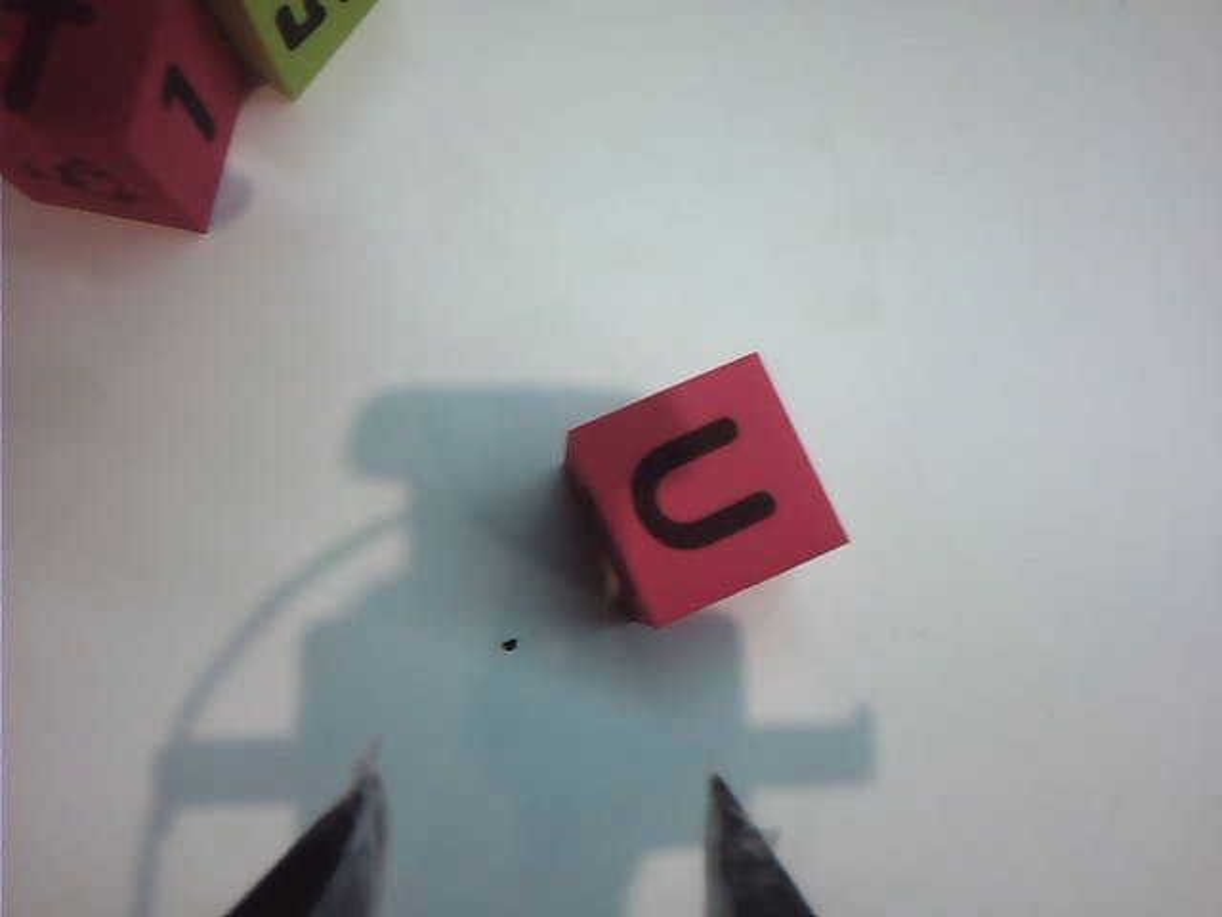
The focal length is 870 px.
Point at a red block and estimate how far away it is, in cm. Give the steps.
Location: (701, 488)
Edges: (604, 533), (800, 444)
Apparent span = sqrt((800 - 604)^2 + (533 - 444)^2) = 215 px
Actual span ≈ 5.1 cm
Depth = focal length * actual span / apparent span = 870 * 5.1 / 215 = 20.6 cm
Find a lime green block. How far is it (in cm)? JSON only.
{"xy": [287, 39], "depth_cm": 23.9}
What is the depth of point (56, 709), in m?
0.23
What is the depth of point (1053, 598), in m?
0.26
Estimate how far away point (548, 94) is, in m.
0.27
